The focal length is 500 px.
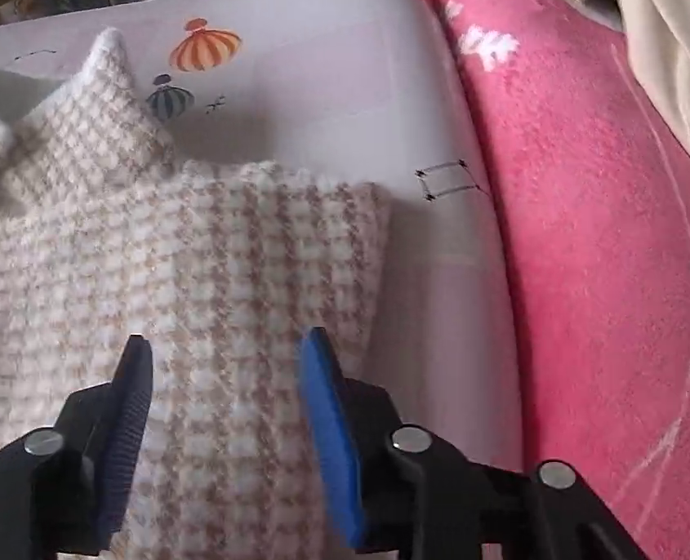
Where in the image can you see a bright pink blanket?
(678, 340)

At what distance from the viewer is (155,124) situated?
0.799 feet

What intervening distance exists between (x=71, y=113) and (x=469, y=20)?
0.946 ft

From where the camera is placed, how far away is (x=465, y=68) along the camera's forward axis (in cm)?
31.6

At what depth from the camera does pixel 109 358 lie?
0.173 m

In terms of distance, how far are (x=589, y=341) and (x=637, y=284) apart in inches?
1.34

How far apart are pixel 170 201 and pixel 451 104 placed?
0.563 feet

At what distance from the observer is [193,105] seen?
0.320 metres

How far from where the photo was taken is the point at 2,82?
0.274m

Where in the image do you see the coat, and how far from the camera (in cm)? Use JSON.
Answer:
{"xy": [66, 307], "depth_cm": 18.4}

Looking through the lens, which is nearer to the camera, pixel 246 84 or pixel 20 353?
pixel 20 353

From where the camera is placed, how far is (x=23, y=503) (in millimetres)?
57

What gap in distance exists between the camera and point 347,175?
0.835 feet

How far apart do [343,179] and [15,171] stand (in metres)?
0.196

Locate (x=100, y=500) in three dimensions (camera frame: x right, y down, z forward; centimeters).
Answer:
(-3.6, 3.6, 6.8)

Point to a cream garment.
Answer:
(678, 29)

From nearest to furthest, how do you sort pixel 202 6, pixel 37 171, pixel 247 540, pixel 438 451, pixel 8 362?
pixel 438 451 < pixel 247 540 < pixel 8 362 < pixel 37 171 < pixel 202 6

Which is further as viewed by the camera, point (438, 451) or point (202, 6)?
point (202, 6)

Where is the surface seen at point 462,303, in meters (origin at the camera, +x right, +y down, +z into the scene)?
(0.050, 0.010, 0.208)

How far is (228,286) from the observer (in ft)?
0.628
